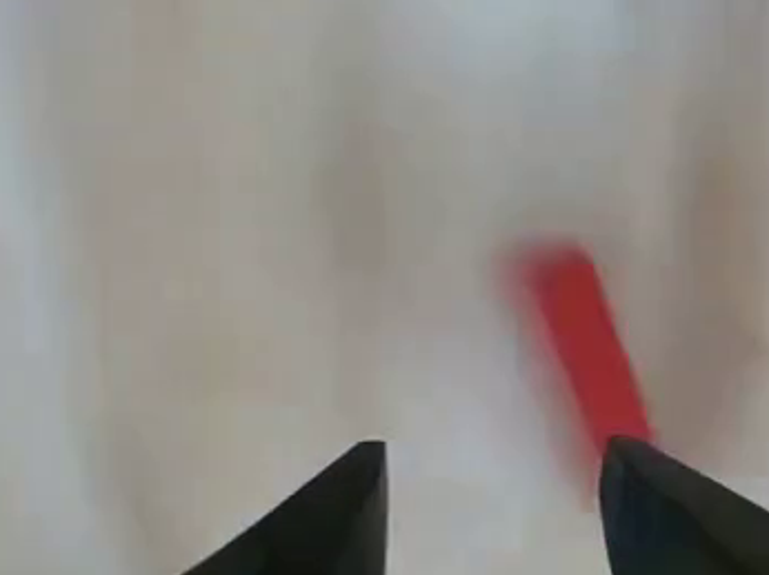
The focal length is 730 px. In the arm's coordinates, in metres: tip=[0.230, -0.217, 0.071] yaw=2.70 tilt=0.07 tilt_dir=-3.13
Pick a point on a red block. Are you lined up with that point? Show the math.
Red block: at (583, 367)
Going straight down, the gripper lands at: (440, 311)
Offset right in the picture ≈ 0.040 m
Offset up in the picture ≈ -0.017 m
Picture right, in the arm's axes = (cos(yaw), sin(yaw)) = (cos(2.70), sin(2.70)) = (-0.904, 0.427)
Picture up, in the arm's axes = (-sin(yaw), cos(yaw)) = (-0.427, -0.904)
Move = offset right × picture right + offset up × picture up = 0.040 × (-0.904, 0.427) + (-0.017) × (-0.427, -0.904) = (-0.029, 0.032) m
Target = tip + move = (0.230, -0.217) + (-0.029, 0.032) = (0.201, -0.185) m
Length of the move = √((-0.029)² + 0.032²) = 0.043 m
Lined up (within 0.02 m)? 0.043 ≥ 0.02, so no
